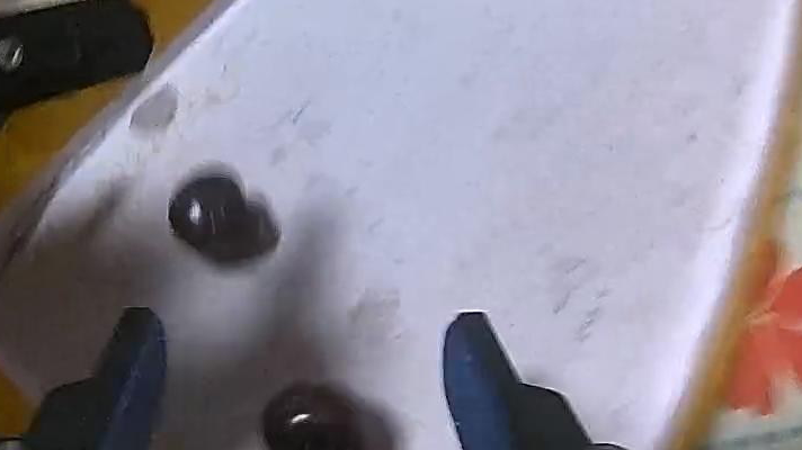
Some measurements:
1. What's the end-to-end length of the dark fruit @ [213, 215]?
3.2 centimetres
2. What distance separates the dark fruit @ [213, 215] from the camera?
19.3 centimetres
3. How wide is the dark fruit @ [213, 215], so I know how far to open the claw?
2.2 centimetres
